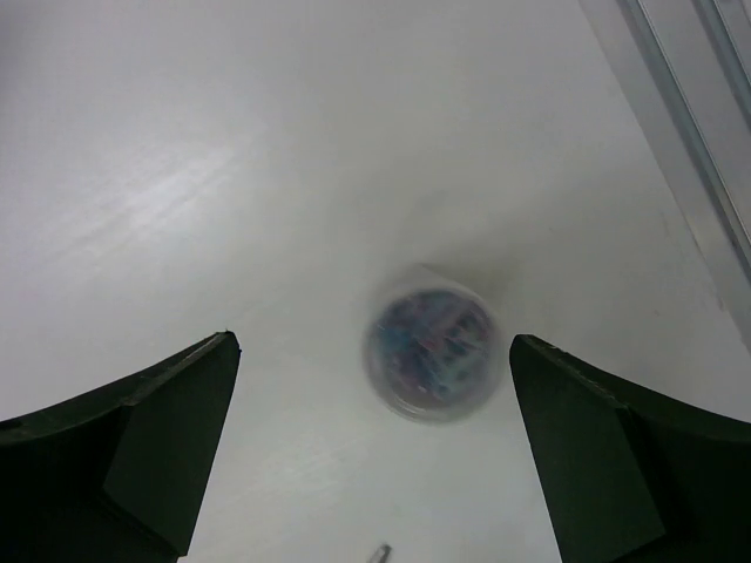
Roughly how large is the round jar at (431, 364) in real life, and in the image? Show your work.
Physical span ≈ 6.0 cm
Endpoints: (429, 288), (433, 419)
Span in the image = sqrt((433 - 429)^2 + (419 - 288)^2) = 131 px
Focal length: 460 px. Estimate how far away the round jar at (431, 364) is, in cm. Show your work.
Depth = focal length * physical span / span in the image = 460 * 6.0 / 131 = 21.1 cm
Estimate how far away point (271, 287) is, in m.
0.240
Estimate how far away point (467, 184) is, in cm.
22.5
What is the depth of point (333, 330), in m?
0.242
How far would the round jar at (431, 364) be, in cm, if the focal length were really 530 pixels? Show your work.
Depth = focal length * physical span / span in the image = 530 * 6.0 / 131 = 24.3 cm
